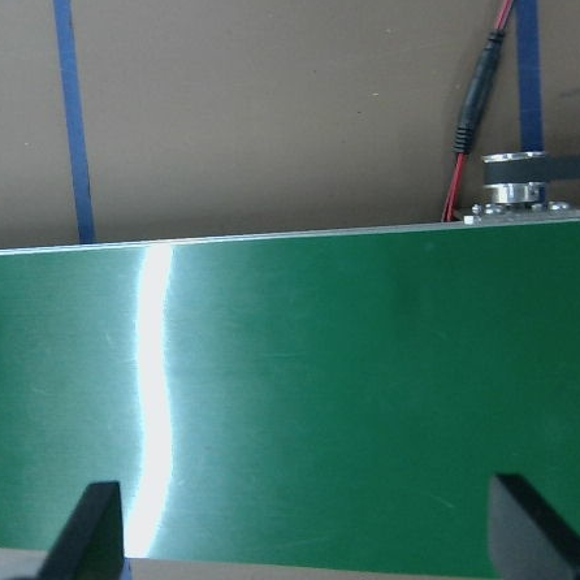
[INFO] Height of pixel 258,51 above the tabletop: 0.0 centimeters.
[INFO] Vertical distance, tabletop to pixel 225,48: 0.0 centimeters.
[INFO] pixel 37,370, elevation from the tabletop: 7.0 centimeters.
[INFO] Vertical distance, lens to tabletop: 32.4 centimeters.
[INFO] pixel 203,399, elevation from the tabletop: 7.0 centimeters.
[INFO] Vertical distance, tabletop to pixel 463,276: 7.2 centimeters.
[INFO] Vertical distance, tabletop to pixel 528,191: 4.3 centimeters.
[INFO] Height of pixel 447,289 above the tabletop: 7.2 centimeters.
